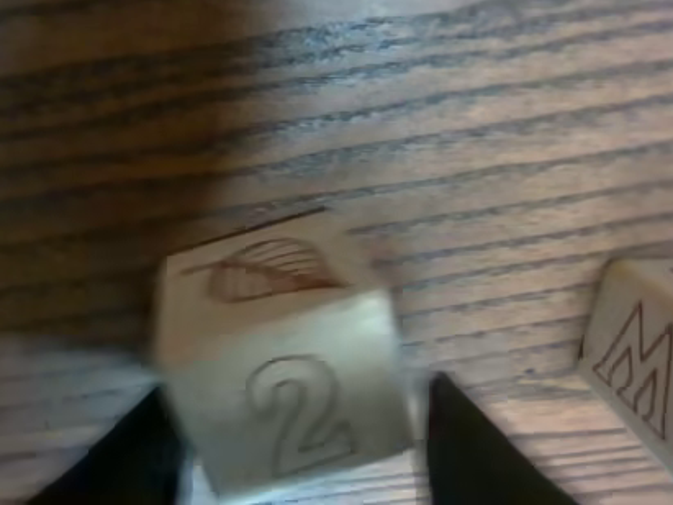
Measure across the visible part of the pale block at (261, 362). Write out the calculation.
Physical size: about 3.3 cm
Edge pixels: (167, 394), (394, 318)
Size in pixels = sqrt((394 - 167)^2 + (394 - 318)^2) = 239 px
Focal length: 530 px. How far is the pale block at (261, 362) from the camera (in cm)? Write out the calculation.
Depth = focal length * physical size / size in pixels = 530 * 3.3 / 239 = 7.3 cm
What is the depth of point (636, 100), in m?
0.096
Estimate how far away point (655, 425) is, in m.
0.094
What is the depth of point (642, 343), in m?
0.098
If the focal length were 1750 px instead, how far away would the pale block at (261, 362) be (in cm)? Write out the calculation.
Depth = focal length * physical size / size in pixels = 1750 * 3.3 / 239 = 24.2 cm
